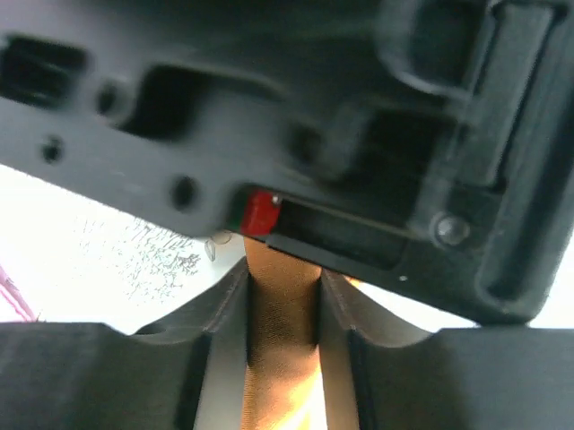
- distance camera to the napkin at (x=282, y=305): 4.7 in
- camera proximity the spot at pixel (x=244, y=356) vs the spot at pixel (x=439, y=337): the spot at pixel (x=439, y=337)
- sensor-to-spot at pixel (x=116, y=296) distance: 6.0 in
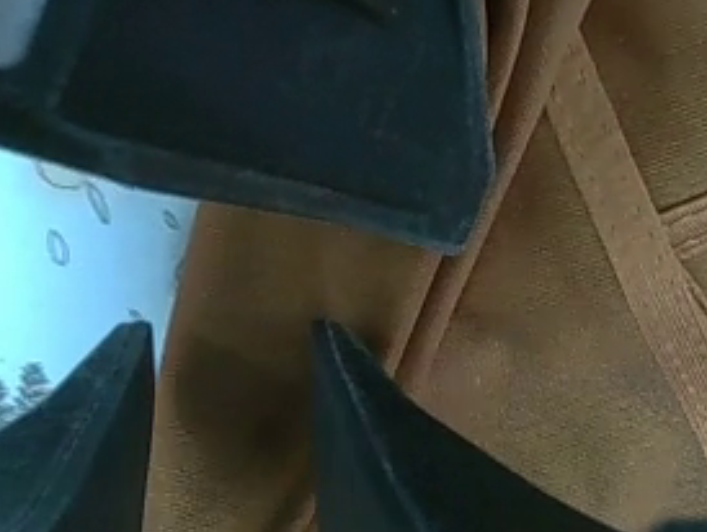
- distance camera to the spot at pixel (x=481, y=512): 3.2 in
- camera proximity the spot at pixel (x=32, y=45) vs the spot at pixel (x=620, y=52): the spot at pixel (x=32, y=45)
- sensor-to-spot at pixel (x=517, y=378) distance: 6.5 in
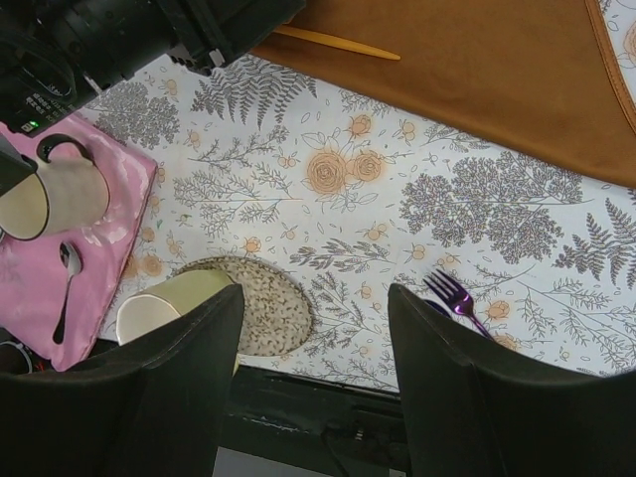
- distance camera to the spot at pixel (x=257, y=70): 15.2 in
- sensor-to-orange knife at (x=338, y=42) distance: 13.9 in
